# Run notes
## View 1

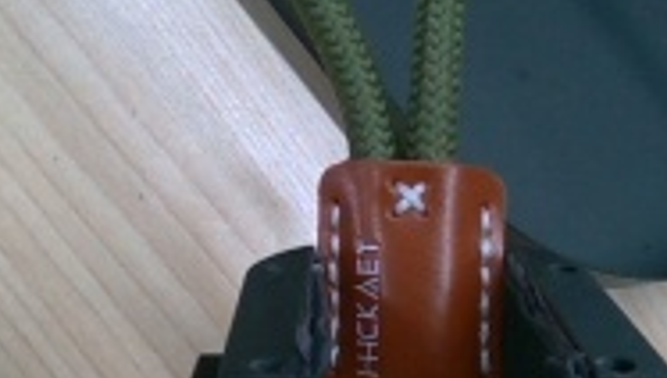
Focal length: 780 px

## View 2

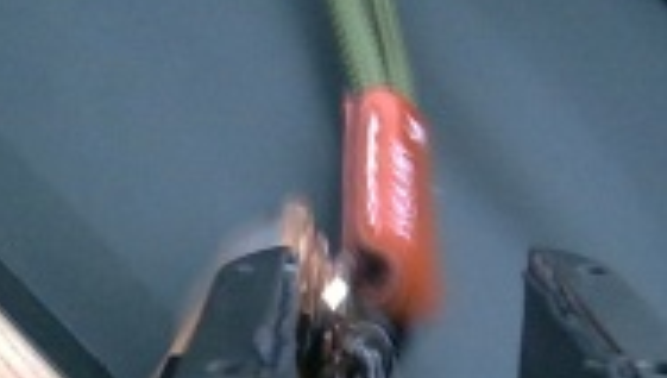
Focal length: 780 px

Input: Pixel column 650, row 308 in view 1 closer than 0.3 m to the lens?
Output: Yes
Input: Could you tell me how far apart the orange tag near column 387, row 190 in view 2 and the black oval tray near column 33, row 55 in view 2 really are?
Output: My estimate is 0.082 m.
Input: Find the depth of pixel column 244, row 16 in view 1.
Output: Around 0.241 m.
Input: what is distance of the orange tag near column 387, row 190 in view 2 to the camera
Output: 0.148 m.
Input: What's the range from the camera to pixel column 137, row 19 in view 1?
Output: Looks like 0.236 m.
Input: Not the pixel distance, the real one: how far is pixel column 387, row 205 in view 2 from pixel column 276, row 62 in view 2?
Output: roughly 0.046 m
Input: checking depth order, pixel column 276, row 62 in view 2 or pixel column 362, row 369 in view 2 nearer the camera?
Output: Pixel column 362, row 369 in view 2.
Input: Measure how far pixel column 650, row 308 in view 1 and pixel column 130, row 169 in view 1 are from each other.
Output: About 0.164 m, straight-line.
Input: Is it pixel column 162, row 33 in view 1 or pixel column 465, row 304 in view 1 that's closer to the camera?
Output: Closer: pixel column 465, row 304 in view 1
